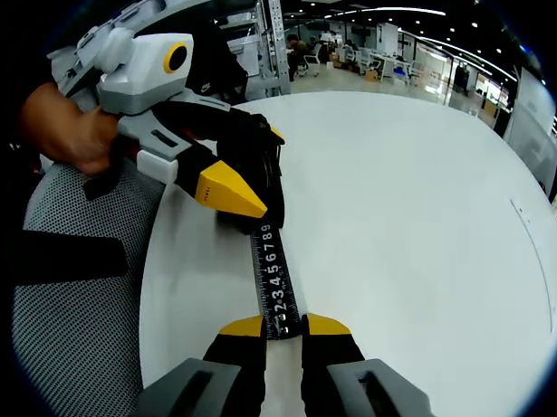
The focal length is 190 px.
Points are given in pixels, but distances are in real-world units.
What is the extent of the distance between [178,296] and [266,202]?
0.378 feet

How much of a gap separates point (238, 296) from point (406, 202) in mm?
188

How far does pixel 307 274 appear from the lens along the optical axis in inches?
5.62

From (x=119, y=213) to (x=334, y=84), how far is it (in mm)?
3600

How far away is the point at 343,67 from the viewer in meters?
3.573

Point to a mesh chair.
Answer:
(74, 308)

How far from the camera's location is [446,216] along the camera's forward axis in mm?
153

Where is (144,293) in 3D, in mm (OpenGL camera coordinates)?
(-137, -83, -146)

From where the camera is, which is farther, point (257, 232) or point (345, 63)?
point (345, 63)

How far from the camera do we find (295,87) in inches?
107.95

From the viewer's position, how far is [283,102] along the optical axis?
0.387 meters

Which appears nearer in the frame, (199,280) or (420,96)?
(199,280)

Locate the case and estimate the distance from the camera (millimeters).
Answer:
[256,176], 145 millimeters

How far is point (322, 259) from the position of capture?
0.149 meters

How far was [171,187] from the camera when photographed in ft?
0.796

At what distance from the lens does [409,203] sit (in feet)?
0.562

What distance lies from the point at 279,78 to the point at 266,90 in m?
0.129

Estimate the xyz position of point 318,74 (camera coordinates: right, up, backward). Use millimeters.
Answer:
(816, 2890, -3317)

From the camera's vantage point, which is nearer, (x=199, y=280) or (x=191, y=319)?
(x=191, y=319)
